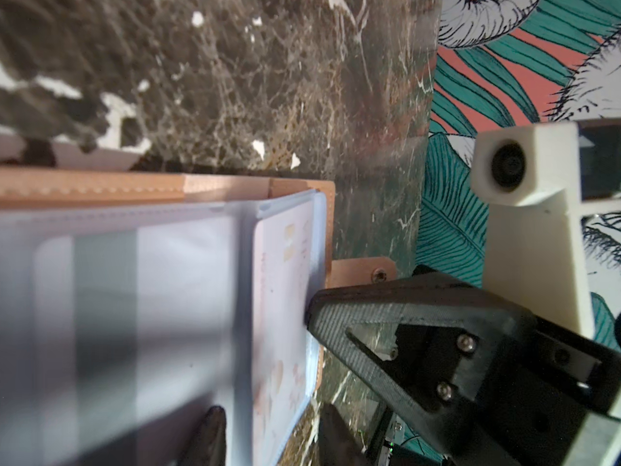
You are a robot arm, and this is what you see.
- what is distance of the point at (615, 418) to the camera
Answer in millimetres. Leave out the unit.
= 122
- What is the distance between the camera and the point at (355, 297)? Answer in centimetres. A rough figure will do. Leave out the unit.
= 14
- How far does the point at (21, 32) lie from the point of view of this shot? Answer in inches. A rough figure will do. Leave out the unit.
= 2
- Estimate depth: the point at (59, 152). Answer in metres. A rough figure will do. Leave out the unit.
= 0.05
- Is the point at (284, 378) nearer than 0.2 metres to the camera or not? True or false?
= True.
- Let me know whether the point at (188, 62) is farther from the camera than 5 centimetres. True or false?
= True.
